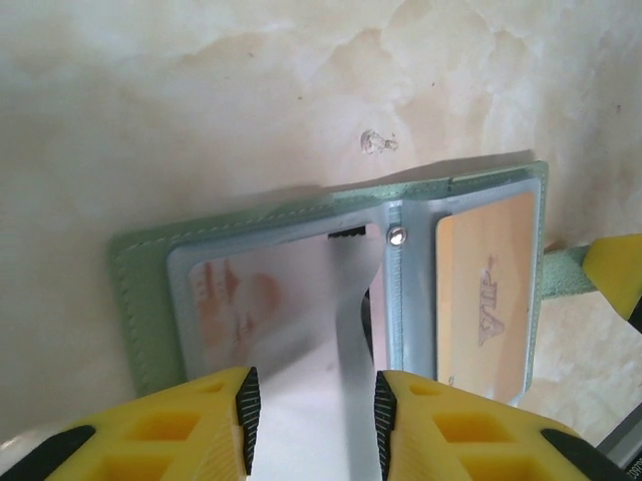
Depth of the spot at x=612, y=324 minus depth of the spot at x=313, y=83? 12.8 cm
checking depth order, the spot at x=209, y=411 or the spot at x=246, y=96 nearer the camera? the spot at x=209, y=411
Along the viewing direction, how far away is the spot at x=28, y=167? 7.6 cm
